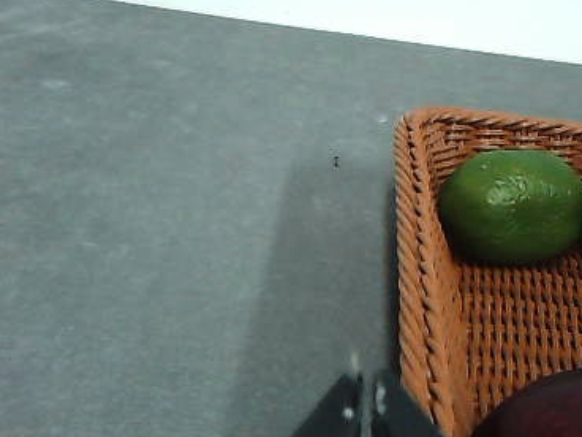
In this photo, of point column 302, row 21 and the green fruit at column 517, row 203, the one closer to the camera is the green fruit at column 517, row 203.
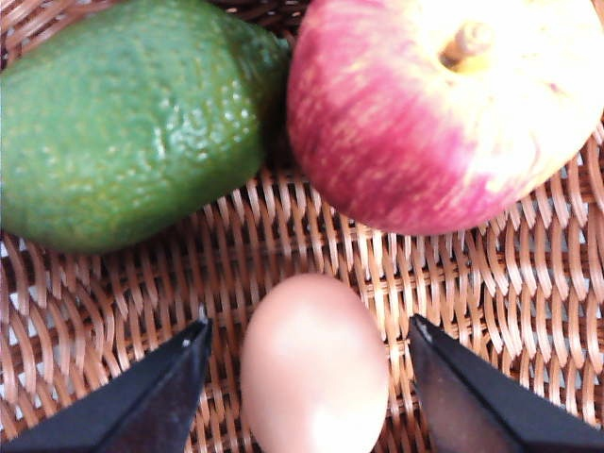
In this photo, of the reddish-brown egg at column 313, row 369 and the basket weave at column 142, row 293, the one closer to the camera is the reddish-brown egg.
